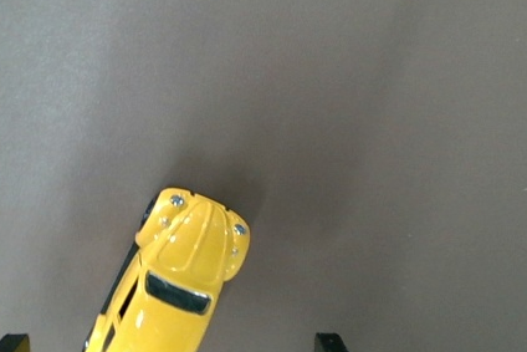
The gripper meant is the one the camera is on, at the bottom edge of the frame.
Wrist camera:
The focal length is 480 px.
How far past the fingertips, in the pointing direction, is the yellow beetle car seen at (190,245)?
0.042 metres
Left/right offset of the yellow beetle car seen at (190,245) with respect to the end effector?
right 0.005 metres
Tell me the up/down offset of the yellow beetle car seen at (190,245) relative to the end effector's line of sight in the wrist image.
up 0.023 metres
